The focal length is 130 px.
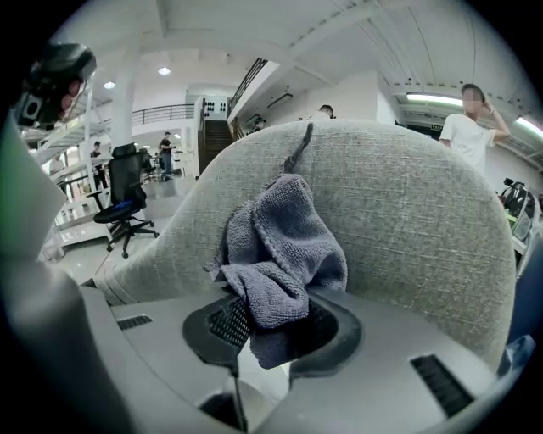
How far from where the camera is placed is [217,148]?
4198 mm

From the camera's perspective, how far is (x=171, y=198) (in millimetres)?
1708

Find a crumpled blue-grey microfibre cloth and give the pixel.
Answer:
(284, 246)

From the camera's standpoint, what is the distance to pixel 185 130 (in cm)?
502.2

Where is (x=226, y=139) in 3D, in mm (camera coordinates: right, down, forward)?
(-1991, -3390, 4730)

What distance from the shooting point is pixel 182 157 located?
3211mm

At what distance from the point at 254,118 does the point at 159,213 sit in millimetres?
5031

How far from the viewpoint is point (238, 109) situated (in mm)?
3793

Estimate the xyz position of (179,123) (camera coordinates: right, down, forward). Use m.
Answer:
(-4.843, -4.935, 4.757)

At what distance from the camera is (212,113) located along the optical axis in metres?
6.338

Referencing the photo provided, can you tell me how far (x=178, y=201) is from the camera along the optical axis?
5.821ft

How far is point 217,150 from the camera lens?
4.139 meters
